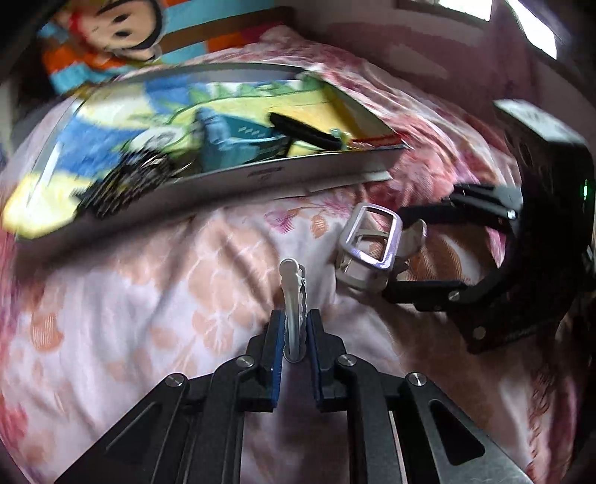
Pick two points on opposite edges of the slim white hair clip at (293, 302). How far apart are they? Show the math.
Real span ≈ 5.3 cm
Edges: (291, 258), (297, 362)
Span in pixels = √((297 − 291)² + (362 − 258)²) = 104 px
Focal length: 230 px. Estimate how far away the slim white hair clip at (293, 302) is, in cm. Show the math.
Depth = focal length × real span / span in pixels = 230 × 5.3 / 104 = 11.7 cm
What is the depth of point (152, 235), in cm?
11.9
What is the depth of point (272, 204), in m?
0.153
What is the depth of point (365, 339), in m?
0.111
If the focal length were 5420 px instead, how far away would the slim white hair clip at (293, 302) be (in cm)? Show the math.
Depth = focal length × real span / span in pixels = 5420 × 5.3 / 104 = 276.2 cm
